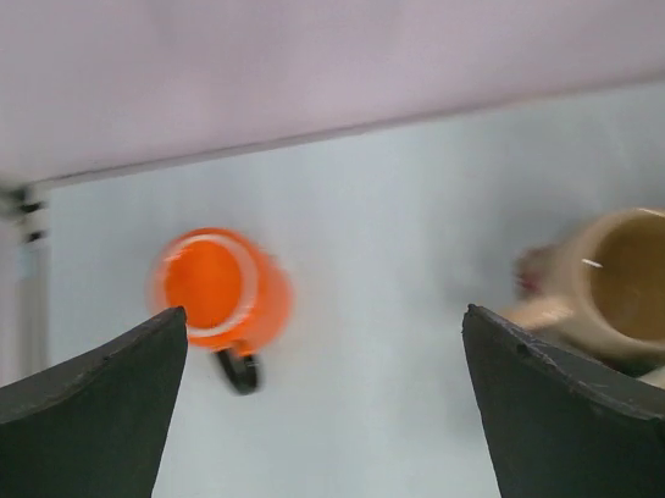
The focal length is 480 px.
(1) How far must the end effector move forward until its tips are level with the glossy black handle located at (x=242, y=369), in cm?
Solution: About 8.0 cm along the axis.
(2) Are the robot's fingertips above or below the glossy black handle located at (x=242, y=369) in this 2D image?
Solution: In the 2D image, the robot's fingertips are above the glossy black handle located at (x=242, y=369).
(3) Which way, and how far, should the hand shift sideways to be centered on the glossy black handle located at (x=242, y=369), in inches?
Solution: For the glossy black handle located at (x=242, y=369): 2.5 in left.
